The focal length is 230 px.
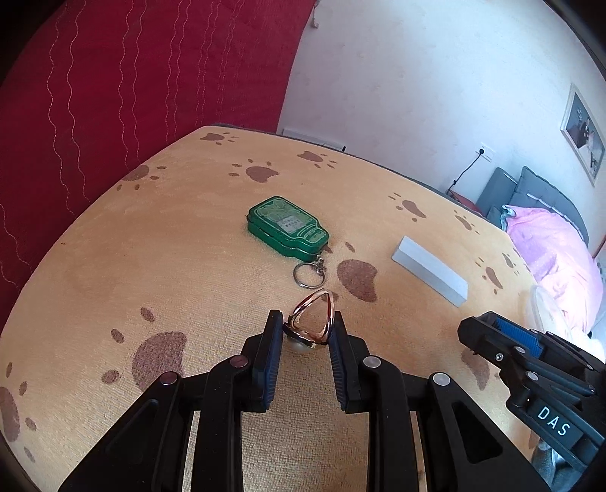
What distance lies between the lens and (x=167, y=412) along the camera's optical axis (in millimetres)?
47

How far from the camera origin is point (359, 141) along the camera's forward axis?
132.3 centimetres

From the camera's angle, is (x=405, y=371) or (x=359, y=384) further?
(x=405, y=371)

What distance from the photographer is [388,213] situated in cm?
28.0

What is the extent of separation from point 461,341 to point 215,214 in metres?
0.220

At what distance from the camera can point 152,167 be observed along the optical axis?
0.759 ft

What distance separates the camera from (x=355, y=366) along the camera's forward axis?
0.075 metres

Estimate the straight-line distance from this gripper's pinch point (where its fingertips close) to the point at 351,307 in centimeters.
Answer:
5.0

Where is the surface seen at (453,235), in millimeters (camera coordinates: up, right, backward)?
(32, 228, -303)

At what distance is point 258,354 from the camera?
7.9 centimetres

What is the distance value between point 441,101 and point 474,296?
1471 millimetres

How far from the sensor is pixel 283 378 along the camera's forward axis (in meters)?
0.118

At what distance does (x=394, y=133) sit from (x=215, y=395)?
1567mm

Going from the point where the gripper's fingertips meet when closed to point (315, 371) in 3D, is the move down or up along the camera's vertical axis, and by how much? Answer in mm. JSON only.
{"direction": "down", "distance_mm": 33}

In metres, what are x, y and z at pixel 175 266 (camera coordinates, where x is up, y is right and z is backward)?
(-0.007, -0.092, -0.149)

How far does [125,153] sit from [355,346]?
0.312m

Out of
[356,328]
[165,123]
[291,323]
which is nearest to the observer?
[291,323]

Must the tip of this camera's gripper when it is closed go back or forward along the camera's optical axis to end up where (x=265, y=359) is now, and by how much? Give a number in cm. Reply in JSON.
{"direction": "back", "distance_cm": 5.4}

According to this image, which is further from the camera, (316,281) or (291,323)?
(316,281)

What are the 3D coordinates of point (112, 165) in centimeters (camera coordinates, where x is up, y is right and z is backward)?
(10.6, -22.2, -18.7)

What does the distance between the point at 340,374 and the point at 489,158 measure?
1882 mm

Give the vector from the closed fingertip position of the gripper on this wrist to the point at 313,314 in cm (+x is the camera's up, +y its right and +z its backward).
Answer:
(-0.4, 0.7, -2.4)

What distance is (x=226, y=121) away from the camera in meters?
0.504

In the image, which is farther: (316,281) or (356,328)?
(316,281)

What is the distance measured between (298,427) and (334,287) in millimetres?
104

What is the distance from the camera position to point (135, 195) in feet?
0.619

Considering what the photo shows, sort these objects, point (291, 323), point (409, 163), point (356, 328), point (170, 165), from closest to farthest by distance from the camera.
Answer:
point (291, 323)
point (356, 328)
point (170, 165)
point (409, 163)
